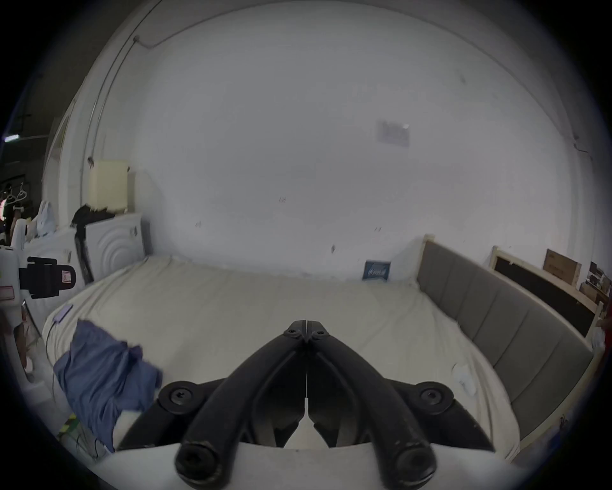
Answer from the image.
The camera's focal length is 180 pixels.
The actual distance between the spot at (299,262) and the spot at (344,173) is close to 62 centimeters.
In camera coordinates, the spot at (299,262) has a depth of 117 centimeters.
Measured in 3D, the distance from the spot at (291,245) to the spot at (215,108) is 115 centimeters.
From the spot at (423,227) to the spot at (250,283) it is 113 centimeters.
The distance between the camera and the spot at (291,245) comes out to 115 centimeters.
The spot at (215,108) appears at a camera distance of 96 centimeters.
